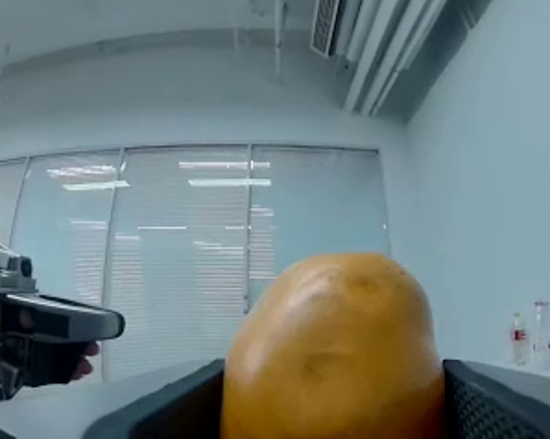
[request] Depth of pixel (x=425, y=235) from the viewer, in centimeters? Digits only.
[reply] 197.8
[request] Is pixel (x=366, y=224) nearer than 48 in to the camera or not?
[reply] No.
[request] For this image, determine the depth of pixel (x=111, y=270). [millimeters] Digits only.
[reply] 2138
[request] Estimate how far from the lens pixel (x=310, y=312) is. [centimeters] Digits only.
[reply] 7.0
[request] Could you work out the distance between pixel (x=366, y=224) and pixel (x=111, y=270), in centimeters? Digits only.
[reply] 206.4
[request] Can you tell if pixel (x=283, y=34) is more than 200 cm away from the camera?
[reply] Yes.
